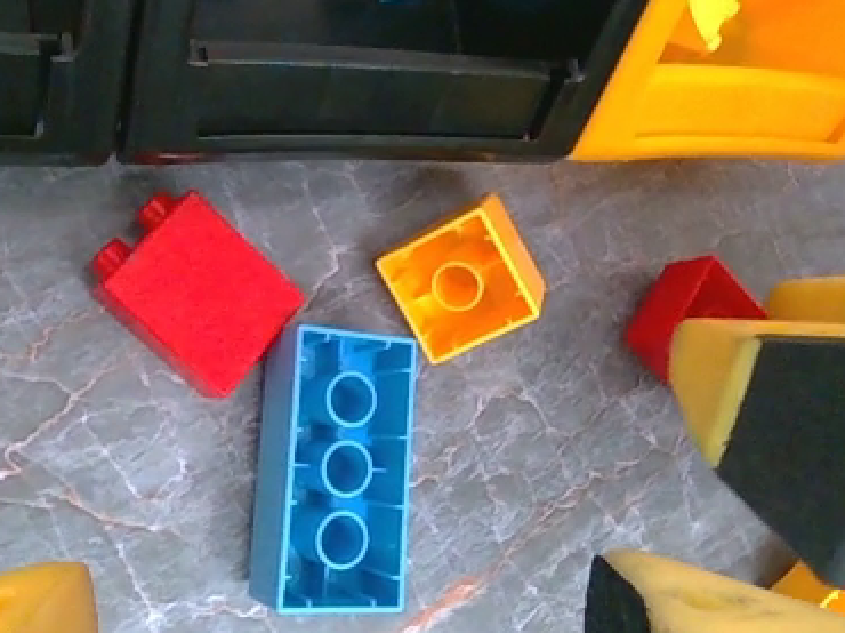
(1) A vertical partition drawn in the image halfway between the red brick at pixel [199, 289] and the upturned blue brick at pixel [336, 467] splits the picture in two. Which part holds the upturned blue brick at pixel [336, 467]: left or right? Format: JSON
Solution: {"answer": "right"}
(2) Which side of the red brick at pixel [199, 289] needs a block so the upturned blue brick at pixel [336, 467] can't slide sideways into it, right or left, from the camera's view? Format: JSON
Solution: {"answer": "right"}
(3) Which is safer from a crop that removes the top part of the photo, the red brick at pixel [199, 289] or the upturned blue brick at pixel [336, 467]? Format: JSON
Solution: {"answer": "the upturned blue brick"}
